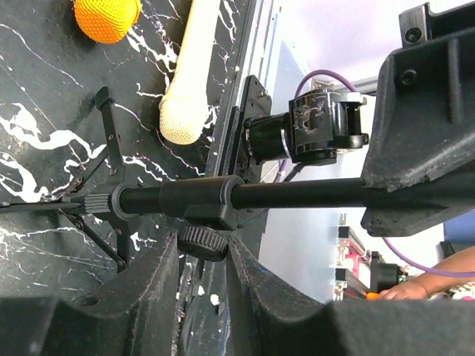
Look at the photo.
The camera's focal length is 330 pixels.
### Should a rope on the orange microphone at pixel column 106, row 21 be pulled leftwards to centre it in the frame?
no

### If the orange microphone at pixel column 106, row 21 were nudged slightly rightward in the image, would it get farther sideways from the beige microphone at pixel column 183, row 106?
no

